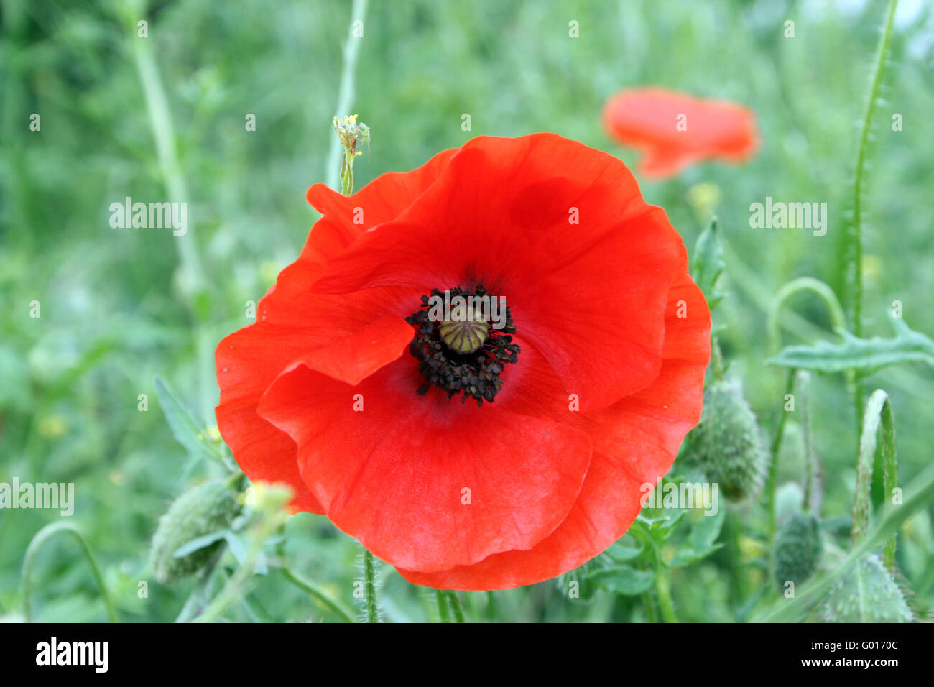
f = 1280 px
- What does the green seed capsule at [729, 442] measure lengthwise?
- It comes to about 0.020 m.
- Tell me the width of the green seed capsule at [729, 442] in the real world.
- Just about 0.011 m.
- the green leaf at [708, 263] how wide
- The green leaf at [708, 263]: about 0.005 m.
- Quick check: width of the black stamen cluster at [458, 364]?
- Best guess: 0.017 m.
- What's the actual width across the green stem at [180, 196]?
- It measures about 0.003 m.
